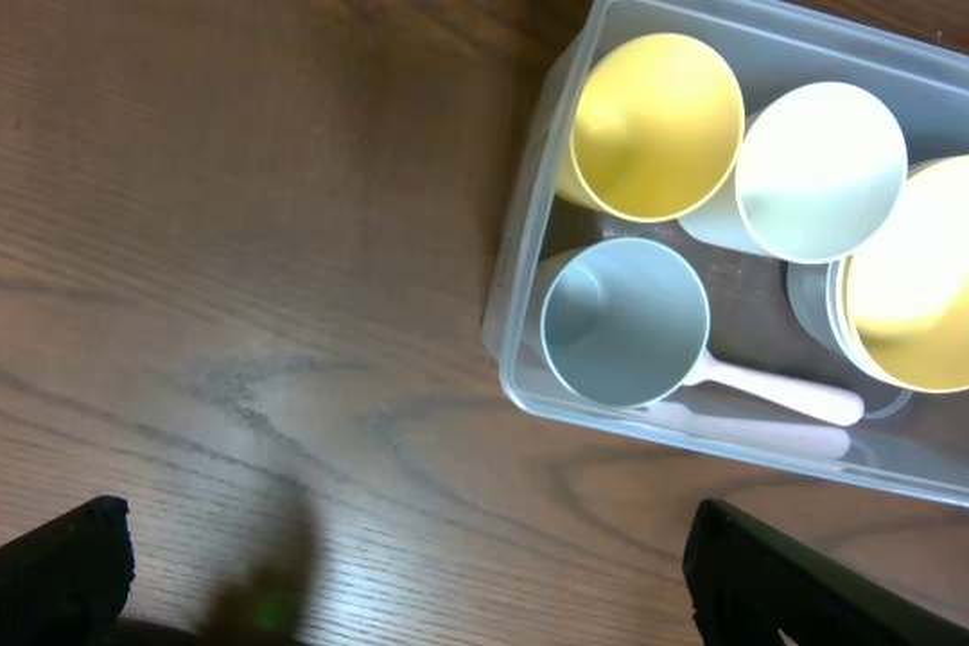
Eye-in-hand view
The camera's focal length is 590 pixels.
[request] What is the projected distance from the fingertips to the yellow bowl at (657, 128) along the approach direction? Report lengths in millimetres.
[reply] 233 millimetres
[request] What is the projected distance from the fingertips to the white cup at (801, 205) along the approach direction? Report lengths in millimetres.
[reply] 194 millimetres
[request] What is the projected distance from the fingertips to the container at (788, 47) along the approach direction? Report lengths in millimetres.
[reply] 203 millimetres
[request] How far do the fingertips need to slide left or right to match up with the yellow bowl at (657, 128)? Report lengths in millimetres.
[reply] right by 128 millimetres
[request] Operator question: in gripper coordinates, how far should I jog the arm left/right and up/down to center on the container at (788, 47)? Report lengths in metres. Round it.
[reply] right by 0.17 metres / up by 0.07 metres
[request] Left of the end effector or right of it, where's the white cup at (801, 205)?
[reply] right
